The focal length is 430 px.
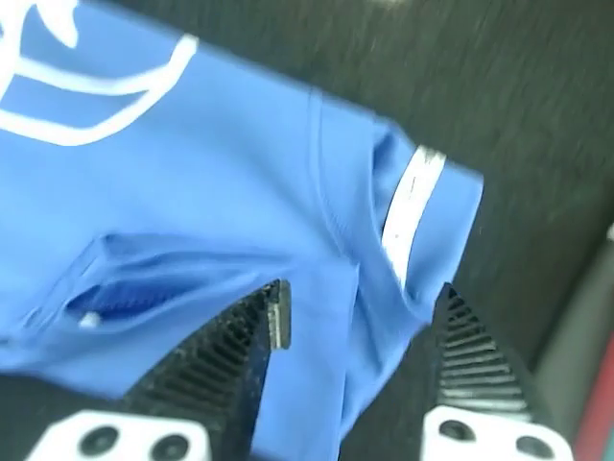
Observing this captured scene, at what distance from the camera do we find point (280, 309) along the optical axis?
123 mm

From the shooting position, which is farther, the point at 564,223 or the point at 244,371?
the point at 564,223

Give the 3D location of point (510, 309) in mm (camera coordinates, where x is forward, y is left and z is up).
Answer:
(196, -87, -36)

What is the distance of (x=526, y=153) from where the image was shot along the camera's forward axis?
17.7cm

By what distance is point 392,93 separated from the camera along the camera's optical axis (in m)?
0.169

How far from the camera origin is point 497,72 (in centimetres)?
16.8

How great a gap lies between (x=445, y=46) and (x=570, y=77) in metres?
0.051

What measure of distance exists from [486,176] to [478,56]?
0.047 metres

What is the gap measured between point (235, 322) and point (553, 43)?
156 mm

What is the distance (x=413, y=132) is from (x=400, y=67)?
0.025m

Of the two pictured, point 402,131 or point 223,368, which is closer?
point 223,368

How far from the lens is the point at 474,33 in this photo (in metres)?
0.164

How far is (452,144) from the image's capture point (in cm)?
17.5

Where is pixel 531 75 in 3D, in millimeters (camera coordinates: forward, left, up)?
(169, -83, 60)

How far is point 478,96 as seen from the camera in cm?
17.0

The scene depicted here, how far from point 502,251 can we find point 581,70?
7.7 cm

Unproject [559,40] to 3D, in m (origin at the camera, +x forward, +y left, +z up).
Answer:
(0.166, -0.092, 0.073)

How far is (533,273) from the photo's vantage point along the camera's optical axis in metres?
0.192

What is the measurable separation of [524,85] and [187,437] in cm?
16.8

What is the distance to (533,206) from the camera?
0.601ft

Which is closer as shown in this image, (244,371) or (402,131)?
(244,371)
